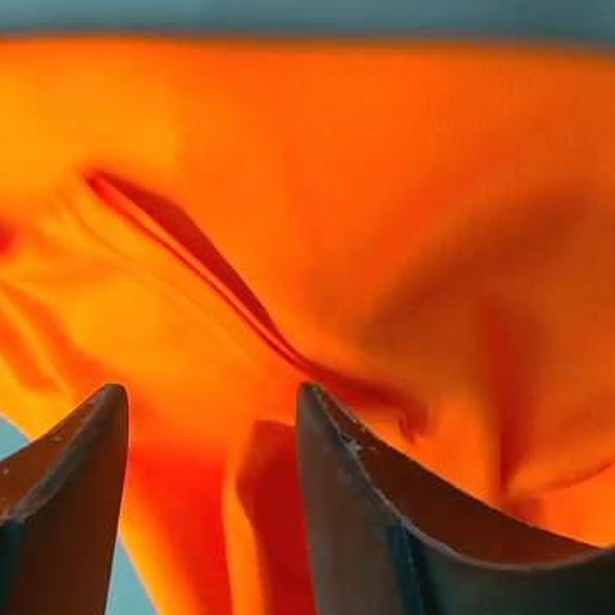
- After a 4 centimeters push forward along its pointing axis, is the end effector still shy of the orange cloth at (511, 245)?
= No
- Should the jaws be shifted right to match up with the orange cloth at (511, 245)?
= Yes
